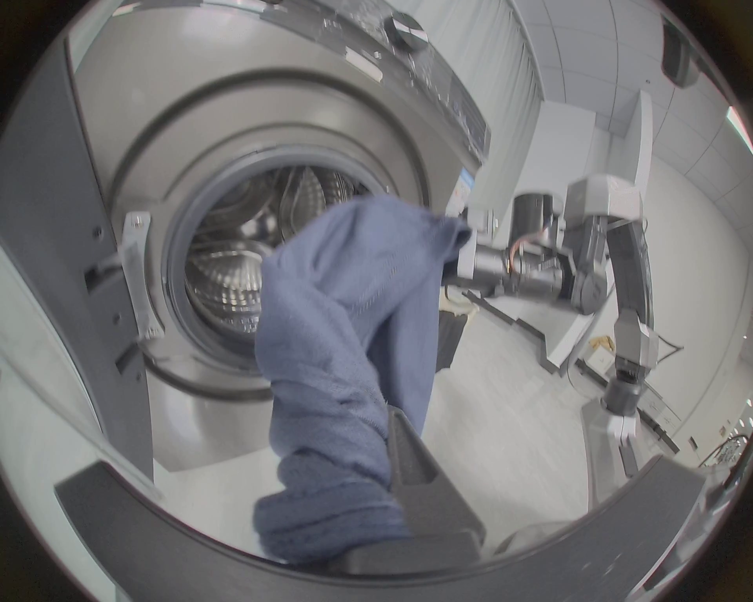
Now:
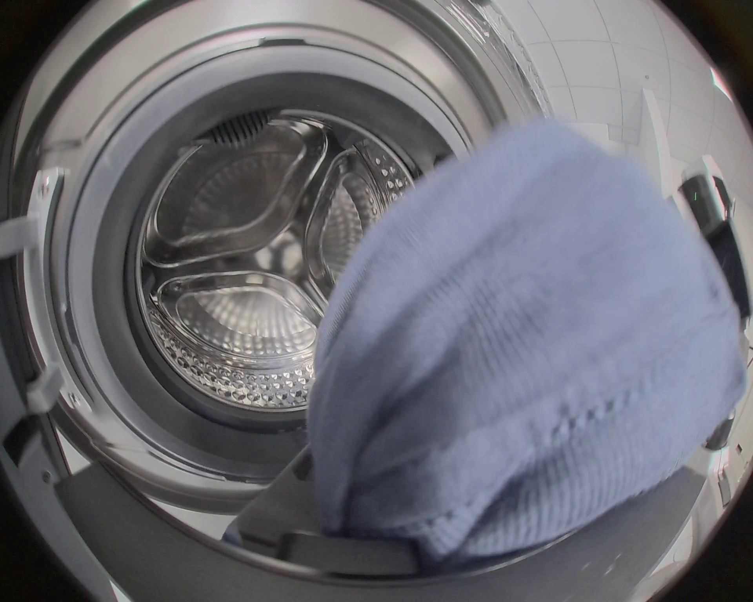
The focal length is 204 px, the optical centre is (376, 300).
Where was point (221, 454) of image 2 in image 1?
[231, 354]
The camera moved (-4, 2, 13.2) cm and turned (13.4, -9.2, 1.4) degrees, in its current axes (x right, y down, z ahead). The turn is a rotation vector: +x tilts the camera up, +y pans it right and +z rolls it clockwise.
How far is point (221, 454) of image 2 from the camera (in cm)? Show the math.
Same point in image 1: (231, 354)
Lens distortion: too large to triangulate
Depth ≈ 10.0 cm
